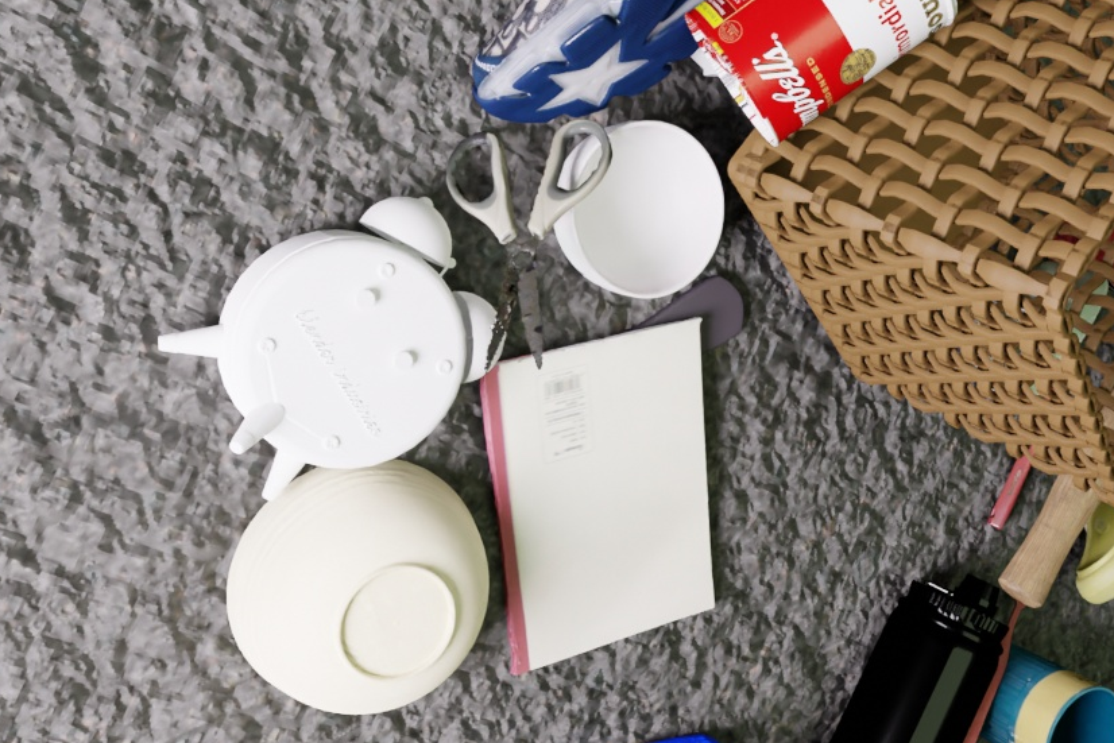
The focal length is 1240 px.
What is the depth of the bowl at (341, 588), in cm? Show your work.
Edge pixels: (226, 586), (489, 586)
Real size ≈ 14.8 cm
Size in pixels = 489 − 226 = 263 px
Distance from the camera = focal length × real size ÷ size in pixels = 1240 × 14.8 ÷ 263 = 69.8 cm
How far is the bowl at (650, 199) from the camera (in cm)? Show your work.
Edge pixels: (641, 120), (642, 300)
Real size ≈ 10.8 cm
Size in pixels = √((642 − 641)² + (300 − 120)²) = 180 px
Distance from the camera = focal length × real size ÷ size in pixels = 1240 × 10.8 ÷ 180 = 74.4 cm
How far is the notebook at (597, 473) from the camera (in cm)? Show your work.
Edge pixels: (597, 338), (597, 649)
Real size ≈ 19.8 cm
Size in pixels = 649 − 338 = 311 px
Distance from the camera = focal length × real size ÷ size in pixels = 1240 × 19.8 ÷ 311 = 78.9 cm
